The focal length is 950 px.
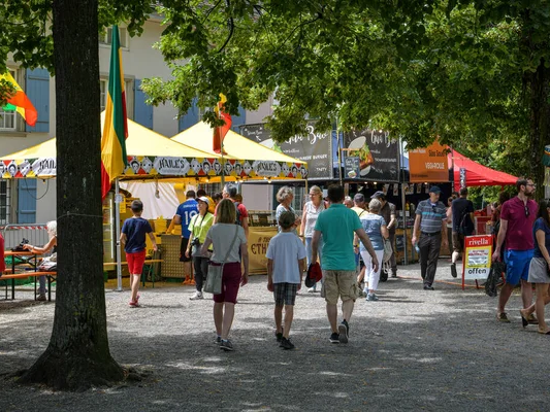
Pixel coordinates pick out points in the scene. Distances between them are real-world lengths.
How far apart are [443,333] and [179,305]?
4.82 meters

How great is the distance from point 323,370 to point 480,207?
164ft

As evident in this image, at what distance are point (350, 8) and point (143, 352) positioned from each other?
16.5ft

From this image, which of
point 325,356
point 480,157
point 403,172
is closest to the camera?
point 325,356

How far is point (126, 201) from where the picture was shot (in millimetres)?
20014

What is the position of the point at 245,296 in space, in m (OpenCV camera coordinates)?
(-0.51, 1.55, 16.34)

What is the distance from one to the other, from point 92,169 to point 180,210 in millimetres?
10222

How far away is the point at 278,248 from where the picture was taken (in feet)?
34.6

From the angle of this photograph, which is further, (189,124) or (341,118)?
(189,124)

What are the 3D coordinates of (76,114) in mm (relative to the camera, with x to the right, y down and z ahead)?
(-1695, -781, 8132)

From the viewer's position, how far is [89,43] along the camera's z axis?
8194mm

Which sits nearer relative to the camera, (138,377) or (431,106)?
(138,377)

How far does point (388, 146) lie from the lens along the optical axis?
25.1 meters

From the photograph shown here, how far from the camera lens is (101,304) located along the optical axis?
27.2 feet

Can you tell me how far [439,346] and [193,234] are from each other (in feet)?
18.7

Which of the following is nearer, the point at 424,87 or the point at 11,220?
the point at 424,87

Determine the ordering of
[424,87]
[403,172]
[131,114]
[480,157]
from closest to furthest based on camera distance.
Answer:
[424,87]
[403,172]
[131,114]
[480,157]

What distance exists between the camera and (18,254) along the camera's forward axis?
17607mm

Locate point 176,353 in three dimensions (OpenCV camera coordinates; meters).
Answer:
(-1.03, 1.56, 10.01)

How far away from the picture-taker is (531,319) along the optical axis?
12158 mm

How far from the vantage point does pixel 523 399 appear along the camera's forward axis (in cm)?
768

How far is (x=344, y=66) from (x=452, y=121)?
3724mm

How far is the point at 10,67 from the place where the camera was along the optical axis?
27.8 metres
